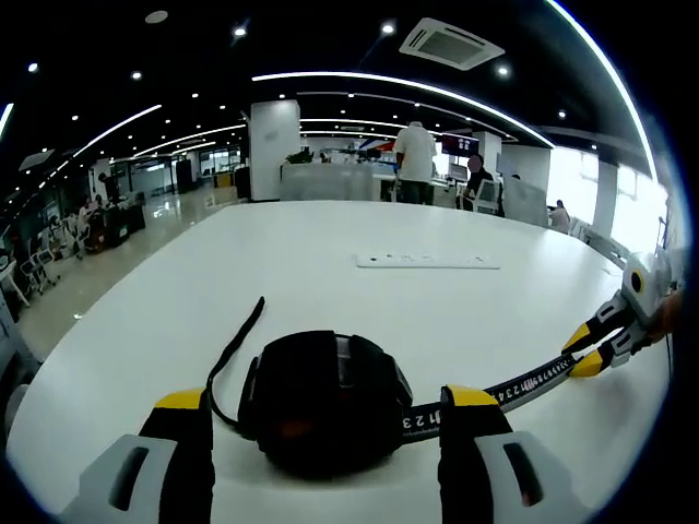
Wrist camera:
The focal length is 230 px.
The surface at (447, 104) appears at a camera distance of 3973 millimetres.
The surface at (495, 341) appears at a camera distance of 206 millimetres.
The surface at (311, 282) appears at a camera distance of 315 millimetres.
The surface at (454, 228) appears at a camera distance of 598 millimetres.
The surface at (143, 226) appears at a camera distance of 3301 millimetres.
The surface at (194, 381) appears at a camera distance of 158 millimetres.
